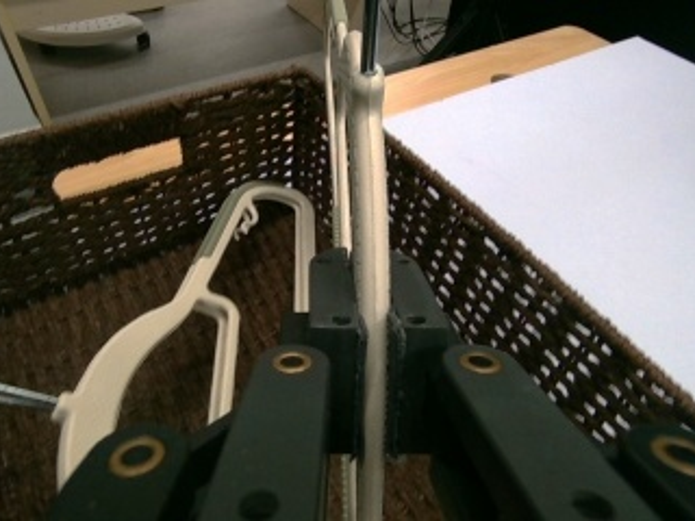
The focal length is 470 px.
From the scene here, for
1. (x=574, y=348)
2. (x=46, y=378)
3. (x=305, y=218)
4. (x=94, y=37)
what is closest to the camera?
(x=574, y=348)

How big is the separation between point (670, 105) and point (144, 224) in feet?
2.028

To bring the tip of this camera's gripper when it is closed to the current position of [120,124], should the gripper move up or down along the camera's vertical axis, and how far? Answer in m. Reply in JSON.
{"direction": "up", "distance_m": 0.086}

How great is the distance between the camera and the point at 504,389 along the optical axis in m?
0.066

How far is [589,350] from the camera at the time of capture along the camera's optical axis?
0.209 metres

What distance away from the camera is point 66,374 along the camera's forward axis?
0.897 ft

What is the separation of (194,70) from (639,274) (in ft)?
5.344

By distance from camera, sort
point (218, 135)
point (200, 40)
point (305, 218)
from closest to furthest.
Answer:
point (218, 135) < point (305, 218) < point (200, 40)

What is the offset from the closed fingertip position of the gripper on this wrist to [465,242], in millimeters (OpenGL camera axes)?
(60, 17, -135)

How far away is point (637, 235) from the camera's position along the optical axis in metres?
0.432

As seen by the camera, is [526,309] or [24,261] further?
[24,261]

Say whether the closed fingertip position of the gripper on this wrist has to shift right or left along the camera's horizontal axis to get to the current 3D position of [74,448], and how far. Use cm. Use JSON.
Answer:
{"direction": "left", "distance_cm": 11.4}

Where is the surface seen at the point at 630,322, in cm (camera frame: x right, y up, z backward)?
(21.0, -4.6, -36.7)

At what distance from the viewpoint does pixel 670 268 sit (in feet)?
1.346

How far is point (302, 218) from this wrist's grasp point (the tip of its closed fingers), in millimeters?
260

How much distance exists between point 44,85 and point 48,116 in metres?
0.282

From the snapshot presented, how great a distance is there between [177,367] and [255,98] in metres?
0.182

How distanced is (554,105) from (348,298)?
1.840 feet

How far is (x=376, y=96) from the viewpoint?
8.6 cm

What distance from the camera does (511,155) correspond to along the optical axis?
489mm

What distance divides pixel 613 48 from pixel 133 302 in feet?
2.337

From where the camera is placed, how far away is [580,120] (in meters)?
0.548

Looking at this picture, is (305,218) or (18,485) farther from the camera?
(305,218)

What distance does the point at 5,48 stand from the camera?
1.084 metres

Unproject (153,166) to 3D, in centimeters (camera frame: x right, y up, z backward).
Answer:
(-18.1, 8.8, -42.4)

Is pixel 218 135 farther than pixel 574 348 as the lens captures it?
Yes

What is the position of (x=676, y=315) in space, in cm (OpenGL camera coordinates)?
(24.9, -4.2, -37.7)
